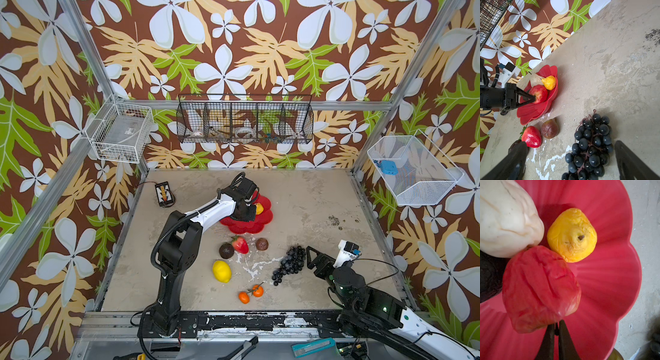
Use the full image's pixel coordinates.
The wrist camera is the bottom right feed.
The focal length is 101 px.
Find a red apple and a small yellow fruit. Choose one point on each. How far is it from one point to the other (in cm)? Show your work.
Red apple: pixel (540, 287), depth: about 7.8 cm
Small yellow fruit: pixel (572, 234), depth: about 9.4 cm
Offset in the image plane: about 5.1 cm
Depth offset = 9.4 - 7.8 = 1.6 cm
Distance = sqrt(offset in the image plane^2 + depth offset^2) = sqrt(5.1^2 + 1.6^2) = 5.3 cm
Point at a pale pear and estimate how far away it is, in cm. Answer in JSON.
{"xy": [491, 215], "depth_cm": 6.8}
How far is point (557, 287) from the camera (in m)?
0.080
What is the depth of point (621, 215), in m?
0.111
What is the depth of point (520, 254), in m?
0.090
